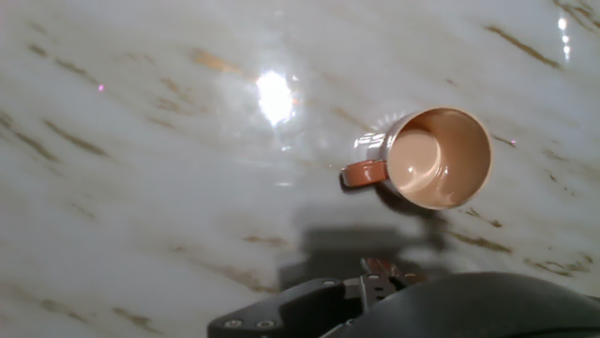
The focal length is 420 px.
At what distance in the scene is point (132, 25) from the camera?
418mm

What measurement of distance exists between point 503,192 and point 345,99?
191 mm

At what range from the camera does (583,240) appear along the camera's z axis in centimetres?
44.8

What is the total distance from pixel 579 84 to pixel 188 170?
16.15 inches

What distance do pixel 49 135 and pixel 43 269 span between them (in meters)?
0.133

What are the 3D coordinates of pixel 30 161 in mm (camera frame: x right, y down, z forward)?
(-272, -10, 420)

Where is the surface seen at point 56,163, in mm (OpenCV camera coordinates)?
(-246, -7, 420)

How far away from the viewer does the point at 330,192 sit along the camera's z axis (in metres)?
0.433

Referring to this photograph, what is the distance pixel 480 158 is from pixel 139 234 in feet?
1.077

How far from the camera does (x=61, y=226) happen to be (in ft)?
1.385

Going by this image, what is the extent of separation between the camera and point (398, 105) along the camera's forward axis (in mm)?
432

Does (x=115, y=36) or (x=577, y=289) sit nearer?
(x=115, y=36)

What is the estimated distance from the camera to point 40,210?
0.421m

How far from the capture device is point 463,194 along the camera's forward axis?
358 mm

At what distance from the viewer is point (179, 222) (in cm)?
42.7

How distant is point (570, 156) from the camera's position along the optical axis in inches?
17.43

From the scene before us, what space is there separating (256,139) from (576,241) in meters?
0.351

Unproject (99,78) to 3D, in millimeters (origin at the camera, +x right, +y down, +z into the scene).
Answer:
(-203, -91, 419)

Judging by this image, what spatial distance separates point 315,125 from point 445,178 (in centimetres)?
14.1

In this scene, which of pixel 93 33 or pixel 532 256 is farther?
pixel 532 256

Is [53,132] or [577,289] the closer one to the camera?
[53,132]
